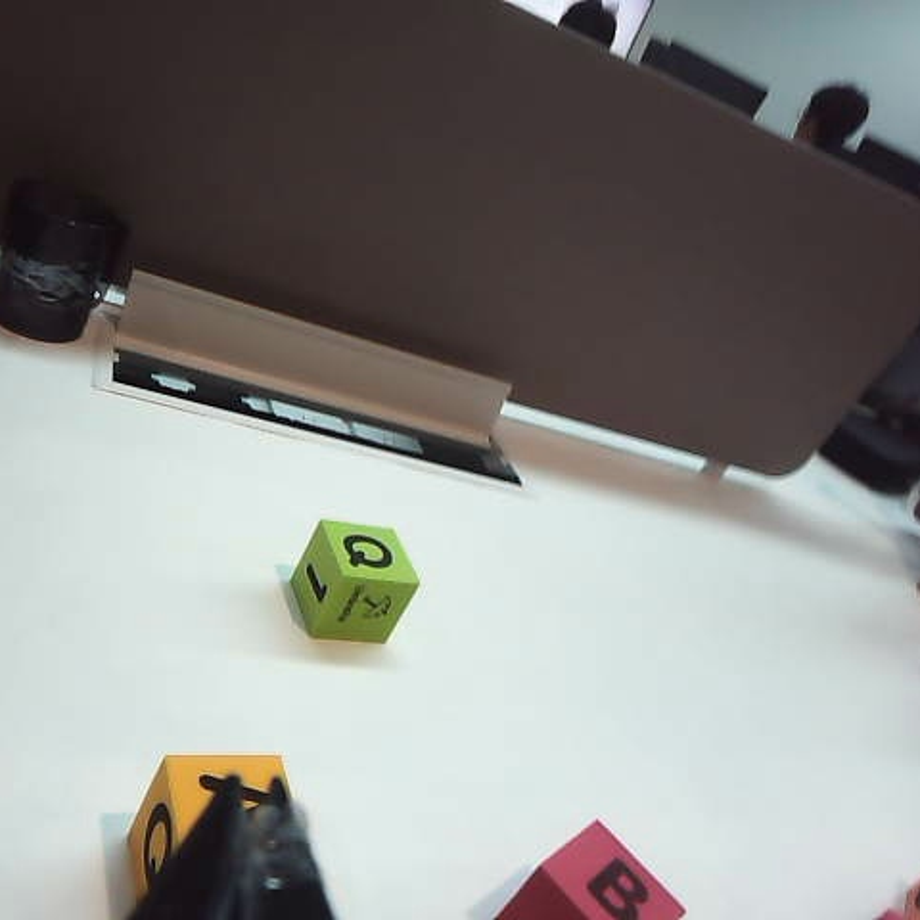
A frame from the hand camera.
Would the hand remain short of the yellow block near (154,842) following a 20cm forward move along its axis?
Nope.
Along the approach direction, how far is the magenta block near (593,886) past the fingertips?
To be level with the magenta block near (593,886), the gripper must still advance 17.0cm.
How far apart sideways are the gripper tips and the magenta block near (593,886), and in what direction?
The side-to-side move that centers the gripper on the magenta block near (593,886) is 11.5cm to the right.
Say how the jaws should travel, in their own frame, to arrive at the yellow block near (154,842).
The hand-frame displacement from the fingertips to the yellow block near (154,842) is 6.1cm to the left, 20.7cm down and 15.5cm forward.
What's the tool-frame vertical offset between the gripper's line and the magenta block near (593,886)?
In the tool frame, the up-or-down offset from the tool line to the magenta block near (593,886) is 25.3cm down.
